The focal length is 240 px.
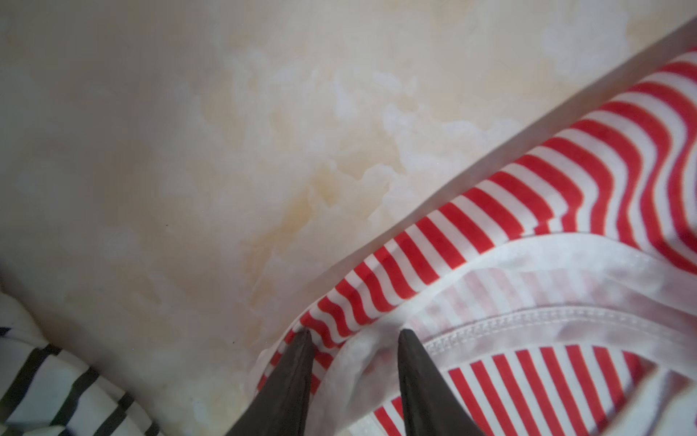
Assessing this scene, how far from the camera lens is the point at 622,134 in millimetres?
75

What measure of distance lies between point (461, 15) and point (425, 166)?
4.5cm

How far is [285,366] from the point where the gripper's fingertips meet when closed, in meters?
0.029

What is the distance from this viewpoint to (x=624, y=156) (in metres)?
0.076

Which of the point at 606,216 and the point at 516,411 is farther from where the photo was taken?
the point at 516,411

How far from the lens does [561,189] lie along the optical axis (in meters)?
0.078

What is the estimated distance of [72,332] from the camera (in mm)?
106

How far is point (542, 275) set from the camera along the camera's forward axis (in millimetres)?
92

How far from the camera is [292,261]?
3.81 inches

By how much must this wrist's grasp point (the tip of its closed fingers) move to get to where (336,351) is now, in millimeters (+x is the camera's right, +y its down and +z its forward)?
(-5, 0, 1)

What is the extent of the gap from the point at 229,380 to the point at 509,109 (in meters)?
0.152

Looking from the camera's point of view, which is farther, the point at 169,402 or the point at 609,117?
the point at 169,402

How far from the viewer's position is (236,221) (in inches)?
3.71

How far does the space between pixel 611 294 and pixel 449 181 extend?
2.97 inches

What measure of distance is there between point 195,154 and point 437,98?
8.8 cm

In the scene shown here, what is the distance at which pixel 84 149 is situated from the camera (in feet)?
0.295

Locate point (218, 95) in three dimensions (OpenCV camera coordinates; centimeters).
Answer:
(-4.6, -3.8, 8.5)

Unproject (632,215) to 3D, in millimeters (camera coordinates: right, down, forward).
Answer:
(98, 1, 84)

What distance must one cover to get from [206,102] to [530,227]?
4.66 inches

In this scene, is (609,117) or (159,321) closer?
(609,117)

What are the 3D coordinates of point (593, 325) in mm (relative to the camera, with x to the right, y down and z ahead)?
(95, 42, 95)

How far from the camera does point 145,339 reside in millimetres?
106

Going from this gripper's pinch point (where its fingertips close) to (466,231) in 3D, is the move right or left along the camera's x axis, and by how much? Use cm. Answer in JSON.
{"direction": "right", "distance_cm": 4.1}

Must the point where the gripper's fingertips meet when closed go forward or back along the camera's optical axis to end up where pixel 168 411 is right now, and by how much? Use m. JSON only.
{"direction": "forward", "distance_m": 0.019}

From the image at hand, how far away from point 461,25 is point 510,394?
0.137m
